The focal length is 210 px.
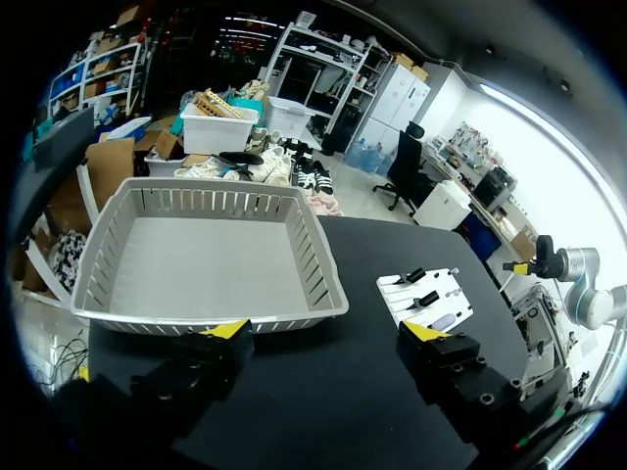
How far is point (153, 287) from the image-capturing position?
0.692 ft

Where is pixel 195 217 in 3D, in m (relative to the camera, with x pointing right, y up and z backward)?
(-0.239, 0.052, -0.317)

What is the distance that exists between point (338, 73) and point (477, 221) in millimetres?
3079

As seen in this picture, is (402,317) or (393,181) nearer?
(402,317)

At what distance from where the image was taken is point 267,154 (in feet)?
2.851

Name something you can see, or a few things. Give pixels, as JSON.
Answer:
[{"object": "basket", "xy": [211, 315]}]

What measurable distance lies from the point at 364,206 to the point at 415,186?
732mm

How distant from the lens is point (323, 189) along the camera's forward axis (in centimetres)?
94.6

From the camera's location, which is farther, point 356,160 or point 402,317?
point 356,160

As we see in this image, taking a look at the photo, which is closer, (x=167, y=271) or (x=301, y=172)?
(x=167, y=271)

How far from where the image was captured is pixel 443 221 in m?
2.182

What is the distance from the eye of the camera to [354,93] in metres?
2.610

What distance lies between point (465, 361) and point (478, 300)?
0.641 meters

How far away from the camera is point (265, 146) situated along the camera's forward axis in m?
1.050

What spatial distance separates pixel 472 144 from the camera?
2.574 metres

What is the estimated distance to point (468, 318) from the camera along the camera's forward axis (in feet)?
1.426

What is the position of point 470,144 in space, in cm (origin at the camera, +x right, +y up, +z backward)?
(245.9, 176.3, -261.0)

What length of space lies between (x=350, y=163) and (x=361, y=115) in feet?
2.849
